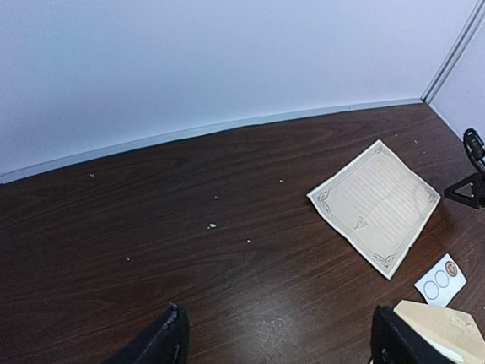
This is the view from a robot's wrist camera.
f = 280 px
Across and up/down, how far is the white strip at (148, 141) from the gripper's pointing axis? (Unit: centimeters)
left by 22.7, down by 4.8

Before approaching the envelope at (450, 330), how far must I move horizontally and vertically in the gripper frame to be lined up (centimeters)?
right by 26.2, down by 26.7

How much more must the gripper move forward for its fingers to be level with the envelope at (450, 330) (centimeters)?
14.7

